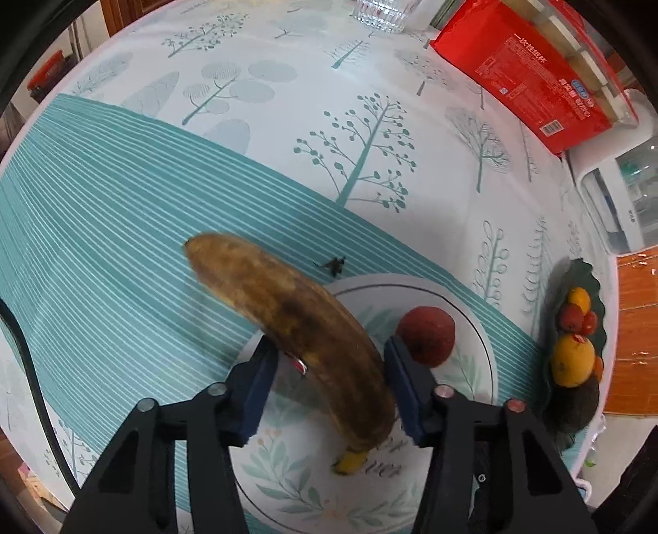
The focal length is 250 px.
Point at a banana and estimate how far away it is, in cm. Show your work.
Location: (295, 312)
Endpoints: (278, 347), (334, 297)
Span in the image = √((334 - 278)² + (347 - 297)²) = 75 px
Real span ≈ 3.2 cm
Distance from the camera = focal length · real span / span in the image = 250 · 3.2 / 75 = 10.7 cm
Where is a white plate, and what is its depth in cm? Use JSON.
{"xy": [288, 486], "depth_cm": 11.3}
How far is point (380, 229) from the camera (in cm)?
15.1
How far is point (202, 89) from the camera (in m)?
0.14
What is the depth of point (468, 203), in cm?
17.5
